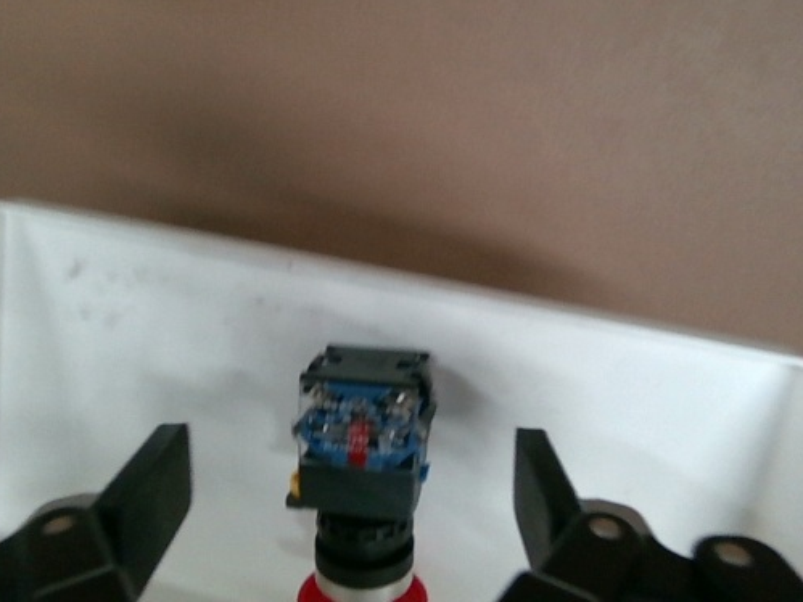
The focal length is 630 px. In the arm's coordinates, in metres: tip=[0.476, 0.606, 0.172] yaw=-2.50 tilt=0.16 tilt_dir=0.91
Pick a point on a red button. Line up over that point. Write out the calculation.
Red button: at (362, 451)
Spot straight below the gripper: (365, 423)
Offset right in the image: about 0.000 m
Offset up in the image: about -0.006 m
Image right, in the arm's axes = (cos(yaw), sin(yaw)) = (cos(-2.50), sin(-2.50)) = (-0.801, -0.598)
Image up, in the arm's axes = (-sin(yaw), cos(yaw)) = (0.598, -0.801)
Move = offset right * image right + offset up * image up = 0.000 * (-0.801, -0.598) + (-0.006) * (0.598, -0.801) = (-0.004, 0.005) m
New position = tip + move = (0.476, 0.606) + (-0.004, 0.005) = (0.472, 0.611) m
Distance to move = sqrt((-0.004)^2 + 0.005^2) = 0.006 m
Lined up to begin with (within 0.02 m)? 0.006 < 0.02, so yes
